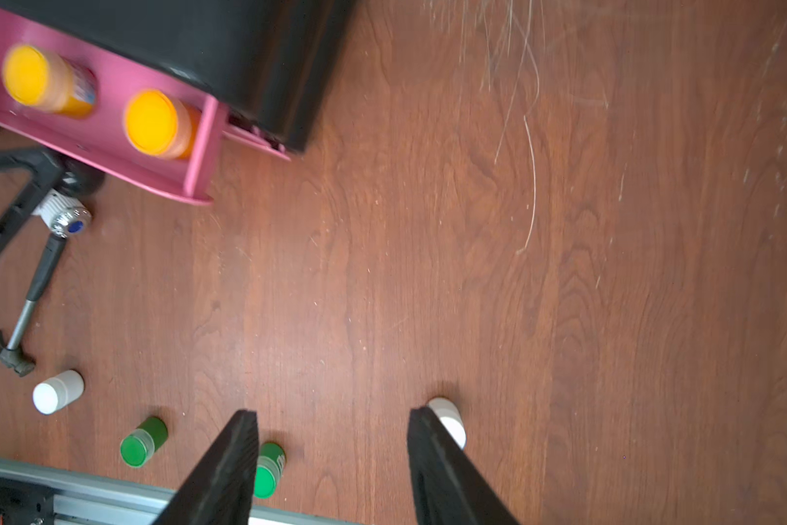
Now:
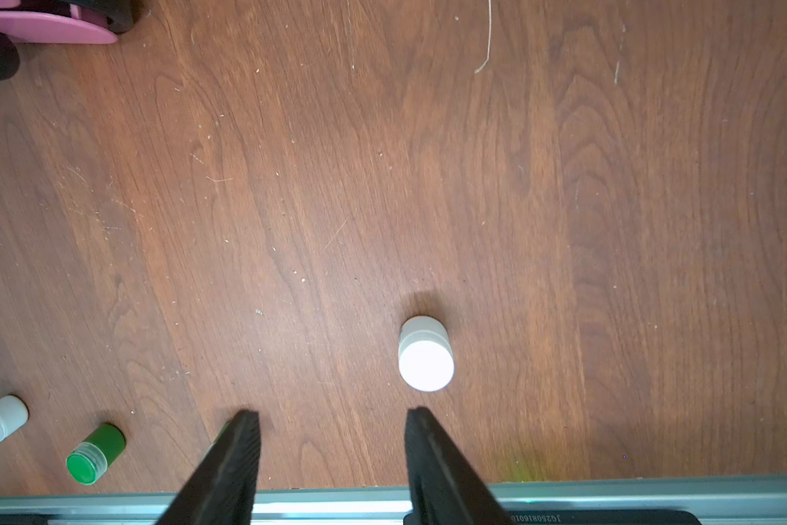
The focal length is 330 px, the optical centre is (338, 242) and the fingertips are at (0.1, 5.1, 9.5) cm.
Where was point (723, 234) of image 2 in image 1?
[644, 398]
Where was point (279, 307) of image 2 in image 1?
[339, 363]
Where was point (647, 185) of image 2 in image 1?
[605, 354]
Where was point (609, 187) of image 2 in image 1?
[582, 348]
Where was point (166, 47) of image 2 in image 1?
[318, 166]
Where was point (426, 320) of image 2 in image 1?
[447, 402]
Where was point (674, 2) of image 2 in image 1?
[634, 254]
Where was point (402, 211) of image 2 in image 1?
[448, 322]
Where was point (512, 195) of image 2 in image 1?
[522, 335]
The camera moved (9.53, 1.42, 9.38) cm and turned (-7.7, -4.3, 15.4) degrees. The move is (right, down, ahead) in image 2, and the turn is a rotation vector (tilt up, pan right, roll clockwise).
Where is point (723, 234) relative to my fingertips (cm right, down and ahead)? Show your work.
In image 1: (644, 398)
Lens distortion: small, but non-square pixels can throw off triangulation
Estimated depth ≈ 18.0 cm
Right of the camera = (x - centre x) × depth / focal length = (723 - 338) × 18.0 / 330 = 21.0 cm
Down from the camera = (y - centre y) × depth / focal length = (234 - 242) × 18.0 / 330 = -0.4 cm
Offset = (right, down, depth) - fingertips = (21.0, -0.4, 18.0) - (0.1, 5.1, 9.5) = (20.9, -5.5, 8.5) cm
Between the fingers? no
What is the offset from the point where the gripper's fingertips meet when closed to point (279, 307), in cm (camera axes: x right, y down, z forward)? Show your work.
In image 1: (339, 363)
Lens distortion: small
Without the rotation = (339, 363) rotated by (7.7, 4.3, -15.4) degrees = (388, 308)
Disparity in x = 388 - 279 = 109 px
Pixels from centre = 388 - 338 = 50 px
Depth = (focal length × move right - pixels from centre × move ahead) / disparity = (330 × 9.53 - 50 × 9.38) / 109 = (3144.9 - 469) / 109 = 2675.9 / 109 = 24.5 cm
Right of the camera ≈ -4.3 cm
Down from the camera ≈ 4.5 cm
Offset = (right, down, depth) - fingertips = (-4.3, 4.5, 24.5) - (0.1, 5.1, 9.5) = (-4.4, -0.6, 15.0) cm
Between the fingers? no
